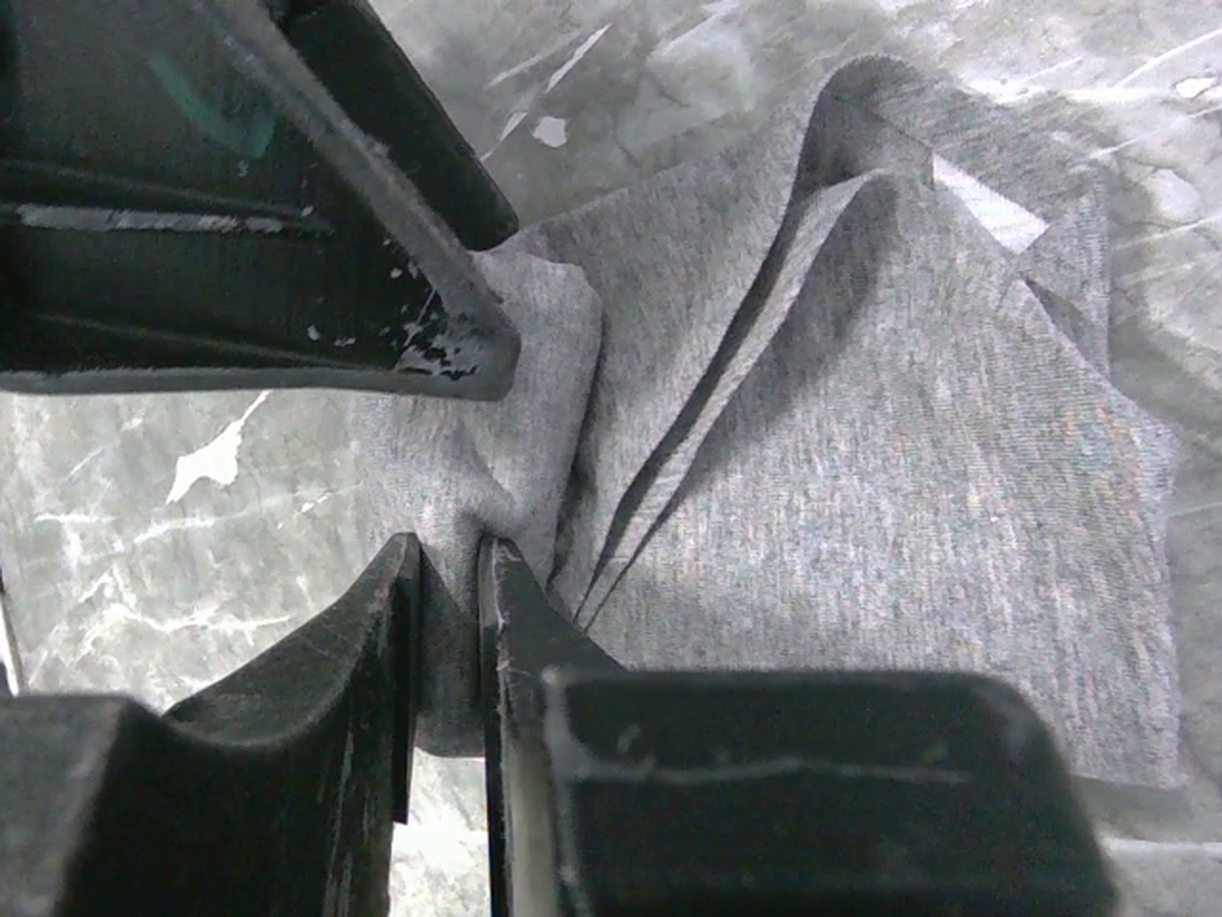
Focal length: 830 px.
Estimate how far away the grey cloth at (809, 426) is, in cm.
14.3
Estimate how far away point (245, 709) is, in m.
0.075
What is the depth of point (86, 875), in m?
0.032
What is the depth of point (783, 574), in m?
0.137
